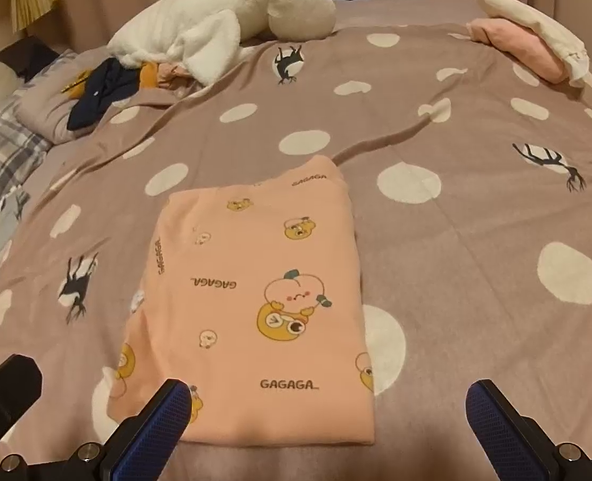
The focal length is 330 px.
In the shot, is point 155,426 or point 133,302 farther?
point 133,302

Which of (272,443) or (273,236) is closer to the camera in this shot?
(272,443)

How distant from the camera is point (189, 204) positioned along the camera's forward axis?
299 millimetres

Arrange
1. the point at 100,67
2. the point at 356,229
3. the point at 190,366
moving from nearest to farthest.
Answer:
the point at 190,366, the point at 356,229, the point at 100,67

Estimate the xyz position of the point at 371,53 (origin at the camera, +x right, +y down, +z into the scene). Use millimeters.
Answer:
(134, -369, 555)

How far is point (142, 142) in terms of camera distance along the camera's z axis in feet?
1.82

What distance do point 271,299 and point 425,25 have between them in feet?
2.43

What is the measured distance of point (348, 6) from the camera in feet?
3.05

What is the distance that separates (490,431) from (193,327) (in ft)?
0.61

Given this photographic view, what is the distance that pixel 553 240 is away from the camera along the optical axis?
232 millimetres

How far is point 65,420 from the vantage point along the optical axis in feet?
0.65

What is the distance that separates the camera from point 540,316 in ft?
0.62

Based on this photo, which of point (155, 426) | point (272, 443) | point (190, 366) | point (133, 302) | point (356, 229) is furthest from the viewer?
point (356, 229)

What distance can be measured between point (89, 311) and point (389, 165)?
1.134 ft

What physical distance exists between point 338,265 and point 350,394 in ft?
0.28

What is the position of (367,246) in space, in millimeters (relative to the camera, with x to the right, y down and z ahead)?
(58, 4, 267)

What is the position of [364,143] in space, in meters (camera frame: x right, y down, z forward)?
(0.077, -0.114, 0.367)

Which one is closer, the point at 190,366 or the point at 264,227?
the point at 190,366

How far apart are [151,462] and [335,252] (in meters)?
0.18

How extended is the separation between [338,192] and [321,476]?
0.21 meters

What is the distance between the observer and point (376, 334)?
0.686 feet

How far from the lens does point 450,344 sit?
7.59 inches

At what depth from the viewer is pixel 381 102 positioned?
1.522ft
